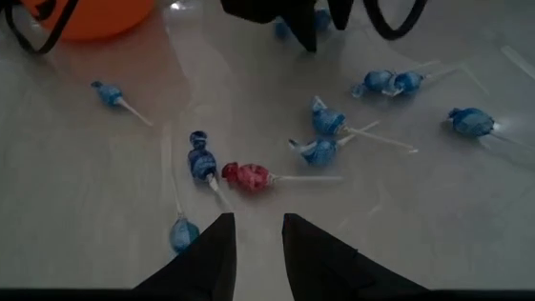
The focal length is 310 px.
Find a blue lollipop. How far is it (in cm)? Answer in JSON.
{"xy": [201, 158], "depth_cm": 22.5}
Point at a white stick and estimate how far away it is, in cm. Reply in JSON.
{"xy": [120, 101], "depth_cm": 28.3}
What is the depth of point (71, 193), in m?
0.236
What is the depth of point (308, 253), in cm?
8.0
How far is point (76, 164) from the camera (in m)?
0.253
